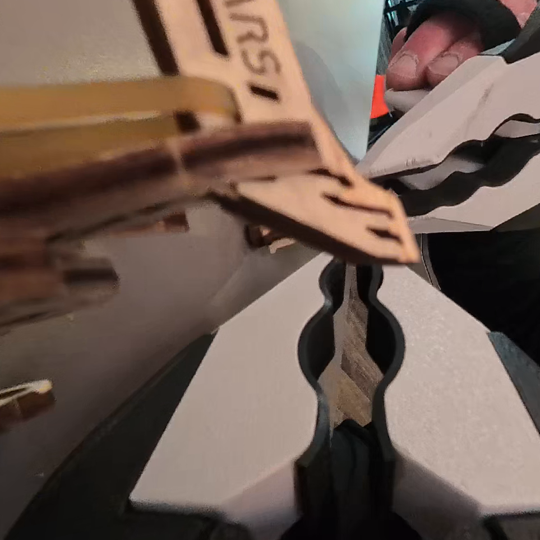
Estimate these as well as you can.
I want the one farther from the camera, the point at [212, 67] or the point at [39, 435].
(a) the point at [212, 67] (b) the point at [39, 435]
b
At what distance from the camera does the point at [333, 44] appear?
(a) 552 mm (b) 1171 mm (c) 260 mm (d) 2485 mm
c
distance from camera to the point at [148, 58]?
(a) 223 mm (b) 71 mm (c) 40 mm (d) 126 mm
d
Could you estimate how far the point at [193, 129] is from the camera?
(a) 36 mm (b) 13 mm (c) 22 mm
a
What distance separates the point at [212, 67] from the point at [130, 52]?
(a) 13 mm (b) 48 mm (c) 94 mm (d) 25 mm
c
How far does the camera sit from the point at [171, 313]?
(a) 497 mm (b) 60 mm (c) 121 mm (d) 245 mm
c
